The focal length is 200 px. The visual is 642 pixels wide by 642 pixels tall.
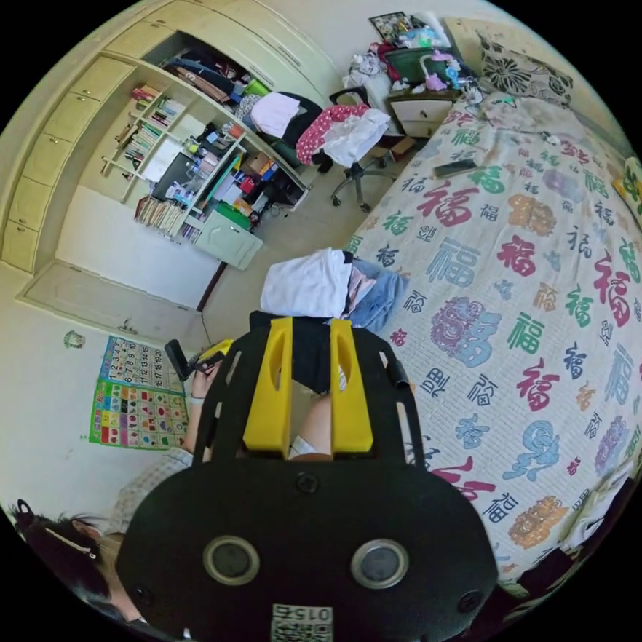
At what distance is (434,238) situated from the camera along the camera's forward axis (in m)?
0.541

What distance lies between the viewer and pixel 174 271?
2.049 metres

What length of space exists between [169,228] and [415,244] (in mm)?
1870

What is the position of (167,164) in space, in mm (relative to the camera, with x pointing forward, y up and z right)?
(1287, 1543, -1469)

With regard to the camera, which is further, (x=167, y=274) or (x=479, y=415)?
(x=167, y=274)

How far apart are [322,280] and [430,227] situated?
16.29 inches

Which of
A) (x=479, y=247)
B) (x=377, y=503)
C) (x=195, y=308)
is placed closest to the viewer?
(x=377, y=503)

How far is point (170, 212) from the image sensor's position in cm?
129.4

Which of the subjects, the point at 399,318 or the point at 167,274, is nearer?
the point at 399,318

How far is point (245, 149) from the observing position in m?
1.362

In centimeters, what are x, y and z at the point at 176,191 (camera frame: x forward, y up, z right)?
(139.0, 122.4, -133.4)

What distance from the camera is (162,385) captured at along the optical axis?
123.8 cm

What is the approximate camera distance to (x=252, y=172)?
159.0 cm

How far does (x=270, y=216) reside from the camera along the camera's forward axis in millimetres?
2214

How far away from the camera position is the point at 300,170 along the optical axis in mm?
1852

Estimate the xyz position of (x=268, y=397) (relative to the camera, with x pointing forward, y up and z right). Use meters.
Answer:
(0.071, -0.028, -0.020)

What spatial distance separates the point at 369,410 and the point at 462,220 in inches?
27.01

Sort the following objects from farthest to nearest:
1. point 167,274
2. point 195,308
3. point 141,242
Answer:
point 195,308
point 167,274
point 141,242

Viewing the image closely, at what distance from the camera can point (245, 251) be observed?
198.8cm

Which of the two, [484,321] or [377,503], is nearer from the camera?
[377,503]

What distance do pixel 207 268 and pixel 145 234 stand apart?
91.0cm

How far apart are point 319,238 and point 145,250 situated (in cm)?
191.9

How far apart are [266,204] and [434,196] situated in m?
2.211
